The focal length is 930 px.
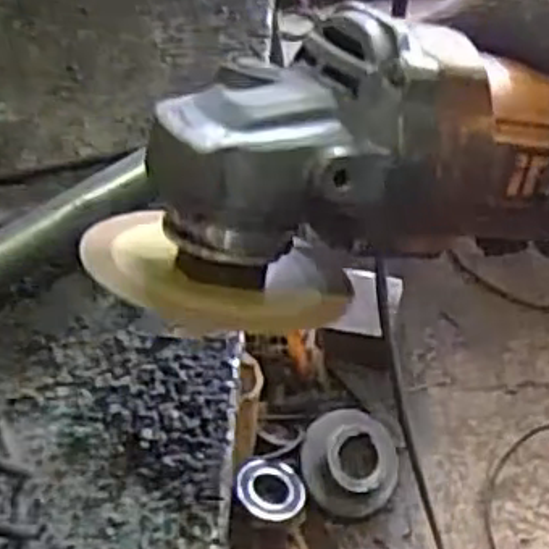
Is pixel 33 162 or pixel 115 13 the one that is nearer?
pixel 33 162

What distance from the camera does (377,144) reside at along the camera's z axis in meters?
0.266

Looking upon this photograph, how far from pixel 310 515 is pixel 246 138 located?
1.024 meters

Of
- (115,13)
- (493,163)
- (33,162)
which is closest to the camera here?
(493,163)

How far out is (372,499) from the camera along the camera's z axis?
3.999 feet

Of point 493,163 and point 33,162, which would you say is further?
point 33,162

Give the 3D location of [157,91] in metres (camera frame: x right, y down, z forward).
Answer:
(-0.060, -0.094, 0.483)

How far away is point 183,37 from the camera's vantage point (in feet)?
1.644

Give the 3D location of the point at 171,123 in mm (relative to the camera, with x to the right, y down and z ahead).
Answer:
(-29, -44, 271)

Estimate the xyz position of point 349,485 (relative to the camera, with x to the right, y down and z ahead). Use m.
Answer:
(0.098, 0.270, 1.210)

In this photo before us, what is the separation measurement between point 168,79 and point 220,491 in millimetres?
223

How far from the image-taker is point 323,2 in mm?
1725

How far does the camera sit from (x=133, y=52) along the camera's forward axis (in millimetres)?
498

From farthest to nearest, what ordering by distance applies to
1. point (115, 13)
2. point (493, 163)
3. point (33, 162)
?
point (115, 13) > point (33, 162) > point (493, 163)

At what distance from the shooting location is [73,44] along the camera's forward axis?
20.09 inches

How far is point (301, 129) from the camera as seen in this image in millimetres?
266

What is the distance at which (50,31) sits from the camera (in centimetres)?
51.9

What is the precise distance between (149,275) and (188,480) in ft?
0.369

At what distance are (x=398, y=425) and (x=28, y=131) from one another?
2.927 ft

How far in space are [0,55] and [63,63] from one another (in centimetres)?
3.6

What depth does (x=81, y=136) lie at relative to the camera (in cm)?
47.3

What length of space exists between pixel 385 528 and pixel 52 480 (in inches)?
36.08
